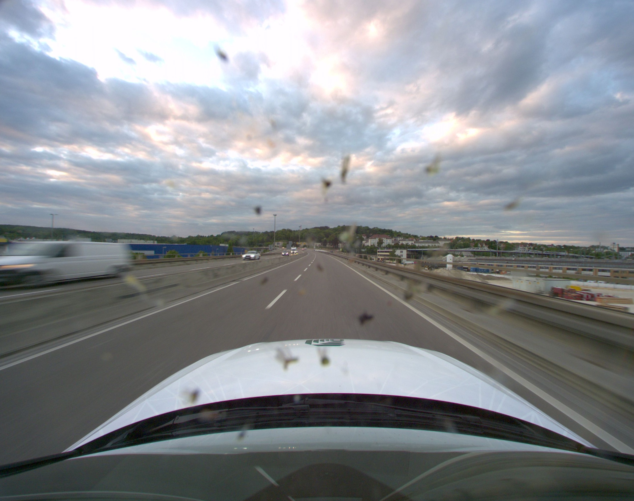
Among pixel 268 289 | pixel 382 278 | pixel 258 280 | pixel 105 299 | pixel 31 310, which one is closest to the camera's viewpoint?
pixel 31 310

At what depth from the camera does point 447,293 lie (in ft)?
21.4

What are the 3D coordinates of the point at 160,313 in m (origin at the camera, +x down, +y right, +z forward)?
(1.59, -4.06, 5.99)

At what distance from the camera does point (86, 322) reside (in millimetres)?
4973

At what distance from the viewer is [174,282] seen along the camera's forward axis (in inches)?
346

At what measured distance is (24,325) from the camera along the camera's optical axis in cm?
437

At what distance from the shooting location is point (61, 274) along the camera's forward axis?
10.0m

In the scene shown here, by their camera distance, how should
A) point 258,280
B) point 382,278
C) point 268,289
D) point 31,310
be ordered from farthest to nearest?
1. point 258,280
2. point 382,278
3. point 268,289
4. point 31,310

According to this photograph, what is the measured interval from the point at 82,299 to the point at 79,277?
7.68 meters

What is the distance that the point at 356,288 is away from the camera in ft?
30.5

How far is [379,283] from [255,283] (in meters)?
5.75

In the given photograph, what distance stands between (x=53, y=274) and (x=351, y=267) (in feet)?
56.2

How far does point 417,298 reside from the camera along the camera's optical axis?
6974 millimetres

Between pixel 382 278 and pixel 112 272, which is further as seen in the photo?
pixel 112 272

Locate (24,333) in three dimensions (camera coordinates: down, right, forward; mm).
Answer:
(1485, -5275, 4212)

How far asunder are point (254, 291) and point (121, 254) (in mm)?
9513

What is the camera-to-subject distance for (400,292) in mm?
8352

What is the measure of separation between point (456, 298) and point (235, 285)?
864cm

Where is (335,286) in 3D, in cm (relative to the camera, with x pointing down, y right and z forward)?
(154, 60, 985)

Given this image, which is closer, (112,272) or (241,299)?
(241,299)

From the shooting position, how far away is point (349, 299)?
23.7ft

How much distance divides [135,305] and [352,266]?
17.3 meters

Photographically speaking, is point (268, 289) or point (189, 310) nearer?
point (189, 310)
